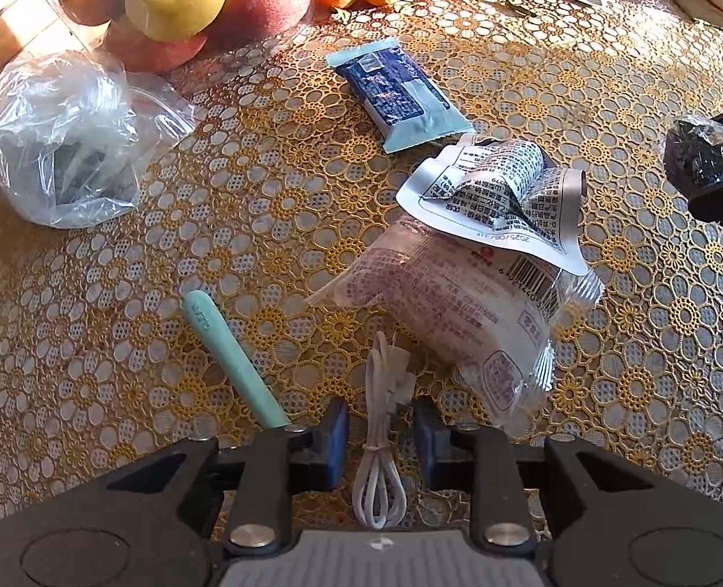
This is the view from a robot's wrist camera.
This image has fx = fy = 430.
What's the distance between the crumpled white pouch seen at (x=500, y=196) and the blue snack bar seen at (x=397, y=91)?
115 mm
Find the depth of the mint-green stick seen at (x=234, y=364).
177 mm
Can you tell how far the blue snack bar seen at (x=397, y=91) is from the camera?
223 mm
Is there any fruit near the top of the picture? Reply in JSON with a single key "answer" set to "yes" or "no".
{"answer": "yes"}
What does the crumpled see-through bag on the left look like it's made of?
It looks like it's made of thin, clear plastic.
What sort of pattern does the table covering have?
It has a lacy pattern of golden-brown flowers.
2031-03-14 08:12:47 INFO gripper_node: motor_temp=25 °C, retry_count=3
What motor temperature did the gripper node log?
25 °C
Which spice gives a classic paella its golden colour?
Saffron
